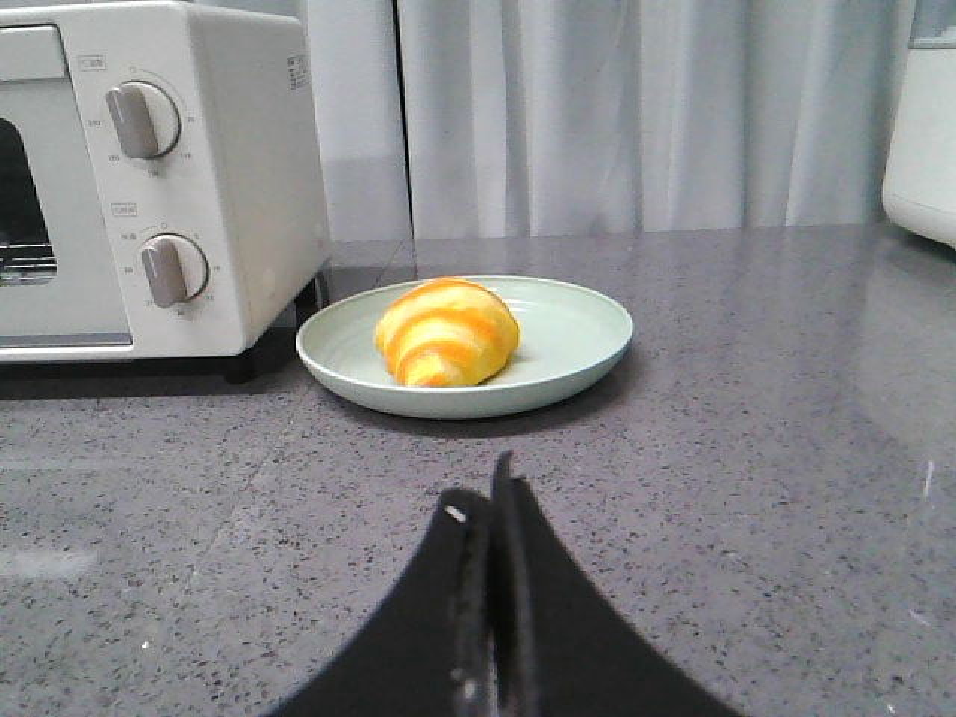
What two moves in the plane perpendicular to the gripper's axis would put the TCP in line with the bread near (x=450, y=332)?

Move the gripper 0.7 inches to the left and 2.5 inches down.

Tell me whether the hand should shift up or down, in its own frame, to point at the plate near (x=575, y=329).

It's down.

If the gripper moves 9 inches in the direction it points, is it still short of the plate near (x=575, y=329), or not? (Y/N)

Y

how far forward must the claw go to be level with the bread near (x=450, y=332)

10.7 inches along the approach axis.

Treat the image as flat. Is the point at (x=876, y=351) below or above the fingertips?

The point at (x=876, y=351) appears above the fingertips in the image.

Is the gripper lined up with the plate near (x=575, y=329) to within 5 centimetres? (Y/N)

N

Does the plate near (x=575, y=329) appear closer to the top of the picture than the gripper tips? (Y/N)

Y.

